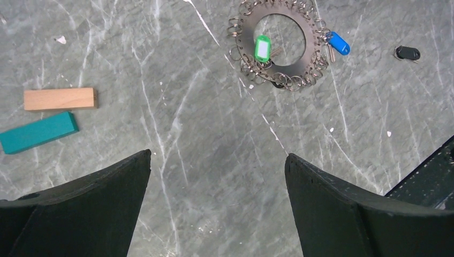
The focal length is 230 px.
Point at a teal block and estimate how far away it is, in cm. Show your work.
Location: (47, 129)
Endpoints: (34, 121), (42, 144)
Apparent size = √((42 - 34)² + (144 - 121)²) = 24 px
Actual size ≈ 2.8 cm
Depth = focal length · actual size / apparent size = 230 · 2.8 / 24 = 26.8 cm
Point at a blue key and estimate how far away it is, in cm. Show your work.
Location: (338, 43)
Endpoints: (328, 34), (348, 53)
Apparent size = √((348 - 328)² + (53 - 34)²) = 28 px
Actual size ≈ 4.7 cm
Depth = focal length · actual size / apparent size = 230 · 4.7 / 28 = 38.6 cm
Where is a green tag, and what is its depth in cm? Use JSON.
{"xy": [262, 42], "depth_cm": 34.5}
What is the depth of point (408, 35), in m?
0.411
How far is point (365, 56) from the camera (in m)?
0.387
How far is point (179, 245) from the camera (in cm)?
29.4
